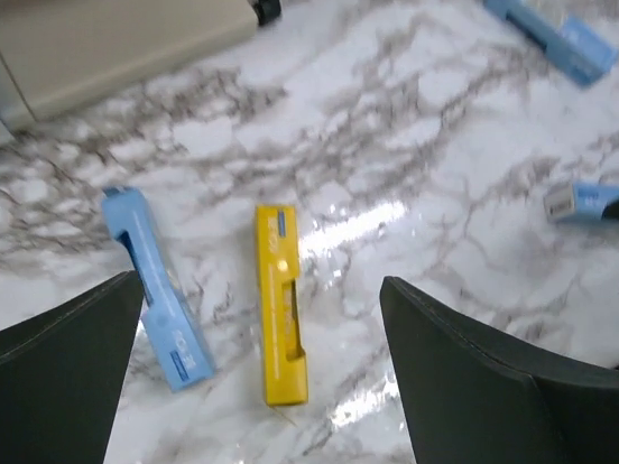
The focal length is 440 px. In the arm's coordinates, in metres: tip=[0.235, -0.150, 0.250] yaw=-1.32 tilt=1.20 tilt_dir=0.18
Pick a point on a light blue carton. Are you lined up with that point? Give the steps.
Light blue carton: pixel (178, 344)
Where the gripper would land if it went straight down: (219, 340)
Offset right in the image: about -0.032 m
Offset up in the image: about -0.006 m
Image right, in the arm's axes = (cos(yaw), sin(yaw)) = (cos(-1.32), sin(-1.32)) = (0.248, -0.969)
Image up, in the arm's axes = (-sin(yaw), cos(yaw)) = (0.969, 0.248)
Move = offset right * image right + offset up * image up = -0.032 * (0.248, -0.969) + (-0.006) * (0.969, 0.248) = (-0.014, 0.030) m
New position = tip + move = (0.235, -0.150) + (-0.014, 0.030) = (0.221, -0.120) m
Length of the move = sqrt((-0.014)^2 + 0.030^2) = 0.033 m
Lined up (within 0.02 m)? 0.033 >= 0.02, so no
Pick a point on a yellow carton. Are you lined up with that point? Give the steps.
Yellow carton: pixel (278, 259)
Where the gripper would land if it went straight down: (219, 340)
Offset right in the image: about 0.044 m
Offset up in the image: about 0.061 m
Image right, in the arm's axes = (cos(yaw), sin(yaw)) = (cos(-1.32), sin(-1.32)) = (0.248, -0.969)
Image up, in the arm's axes = (-sin(yaw), cos(yaw)) = (0.969, 0.248)
Move = offset right * image right + offset up * image up = 0.044 * (0.248, -0.969) + 0.061 * (0.969, 0.248) = (0.070, -0.028) m
New position = tip + move = (0.235, -0.150) + (0.070, -0.028) = (0.305, -0.178) m
Length of the move = sqrt(0.070^2 + (-0.028)^2) = 0.075 m
Lined up (within 0.02 m)? 0.075 >= 0.02, so no
